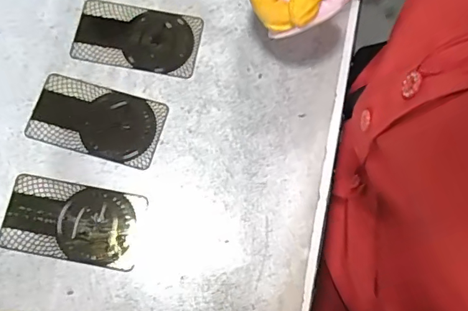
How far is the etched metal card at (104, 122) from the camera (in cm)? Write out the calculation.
Opposite edges: (35, 104), (159, 140)
Actual size ≈ 8.5 cm
Apparent size = √((159 − 35)² + (140 − 104)²) = 129 px
Focal length ≈ 470 px
Distance = focal length × actual size / apparent size = 470 × 8.5 / 129 = 31.0 cm
